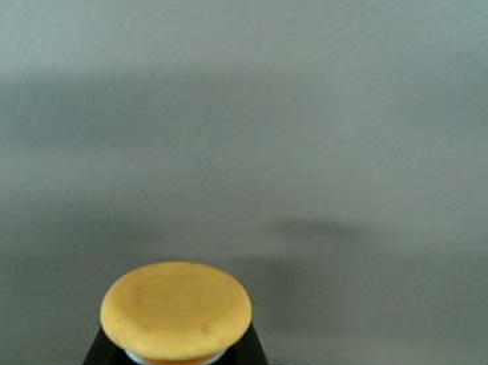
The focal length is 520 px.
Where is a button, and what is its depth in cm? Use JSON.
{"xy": [174, 313], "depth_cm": 13.2}
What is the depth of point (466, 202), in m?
0.194
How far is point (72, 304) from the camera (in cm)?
22.2
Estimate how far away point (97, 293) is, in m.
0.220
